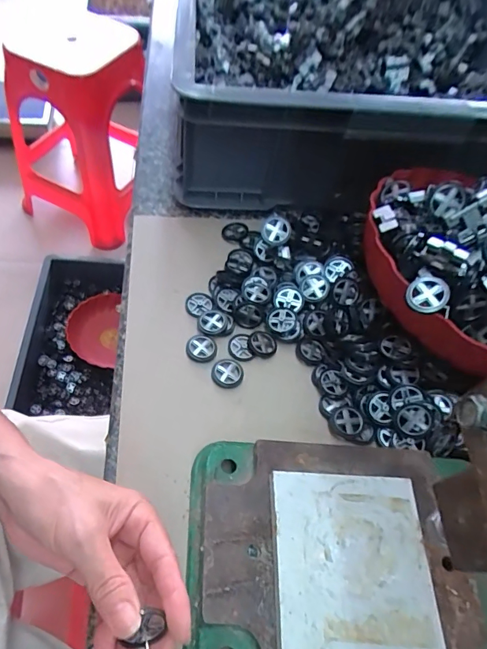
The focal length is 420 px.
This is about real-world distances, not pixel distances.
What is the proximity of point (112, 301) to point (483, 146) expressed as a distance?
94.9cm

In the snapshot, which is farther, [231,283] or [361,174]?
[361,174]

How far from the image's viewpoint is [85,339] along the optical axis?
43.32 inches

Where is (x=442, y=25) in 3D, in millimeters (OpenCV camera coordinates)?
(251, -380, 664)

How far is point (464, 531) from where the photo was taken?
149 mm

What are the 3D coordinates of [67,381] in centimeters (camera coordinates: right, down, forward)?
(-46.1, 15.0, 102.6)

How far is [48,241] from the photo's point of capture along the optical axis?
136.5cm

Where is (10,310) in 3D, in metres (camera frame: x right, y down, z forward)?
(-0.717, -0.039, 1.215)

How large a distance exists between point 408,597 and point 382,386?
16.8cm

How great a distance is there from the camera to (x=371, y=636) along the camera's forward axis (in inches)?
8.80

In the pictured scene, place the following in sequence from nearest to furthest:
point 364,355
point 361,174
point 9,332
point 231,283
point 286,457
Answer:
point 286,457
point 364,355
point 231,283
point 361,174
point 9,332

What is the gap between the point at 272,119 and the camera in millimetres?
408

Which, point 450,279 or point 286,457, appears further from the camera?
point 450,279

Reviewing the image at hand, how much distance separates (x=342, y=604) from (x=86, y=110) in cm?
123.3

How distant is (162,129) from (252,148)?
180mm

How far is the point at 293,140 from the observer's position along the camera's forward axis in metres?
0.433

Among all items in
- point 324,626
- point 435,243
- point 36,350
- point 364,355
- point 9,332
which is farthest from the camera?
point 9,332

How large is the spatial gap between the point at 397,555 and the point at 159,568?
0.482 ft

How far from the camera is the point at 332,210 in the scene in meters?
0.508

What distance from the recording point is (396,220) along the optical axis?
0.361 meters

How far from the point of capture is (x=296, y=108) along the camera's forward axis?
40.3 centimetres

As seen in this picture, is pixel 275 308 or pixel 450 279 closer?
pixel 450 279

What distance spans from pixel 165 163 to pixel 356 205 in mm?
224
